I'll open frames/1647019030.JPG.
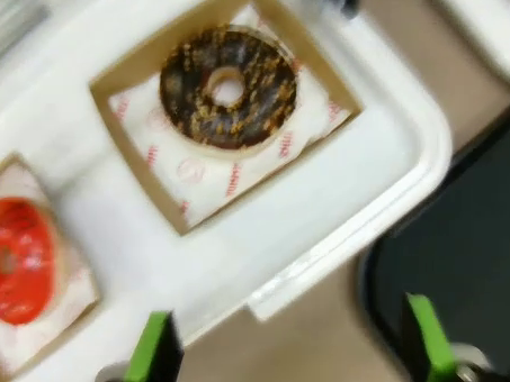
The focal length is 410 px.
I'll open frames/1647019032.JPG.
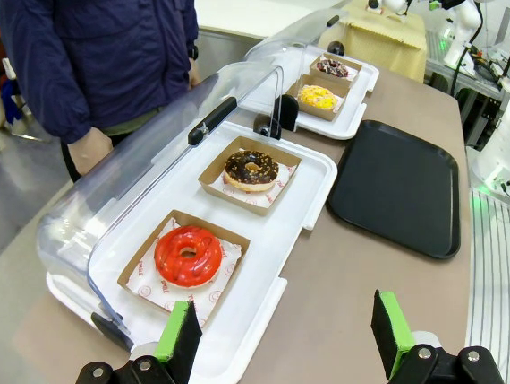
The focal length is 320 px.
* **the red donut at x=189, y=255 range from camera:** 42.8 cm.
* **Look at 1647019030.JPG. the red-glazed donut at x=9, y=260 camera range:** 24.9 cm.
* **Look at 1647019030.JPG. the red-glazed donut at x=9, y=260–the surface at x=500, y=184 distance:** 36.4 cm.
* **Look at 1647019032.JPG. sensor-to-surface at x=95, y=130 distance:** 62.4 cm.
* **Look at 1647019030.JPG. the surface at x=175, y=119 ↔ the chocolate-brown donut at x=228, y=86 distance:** 4.0 cm.
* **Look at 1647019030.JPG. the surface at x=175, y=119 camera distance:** 25.8 cm.
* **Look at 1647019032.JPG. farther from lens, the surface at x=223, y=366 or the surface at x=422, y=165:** The surface at x=422, y=165.
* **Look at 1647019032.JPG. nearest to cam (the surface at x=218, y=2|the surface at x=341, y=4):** The surface at x=218, y=2.
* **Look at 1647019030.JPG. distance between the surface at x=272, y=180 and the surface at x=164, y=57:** 11.8 cm.
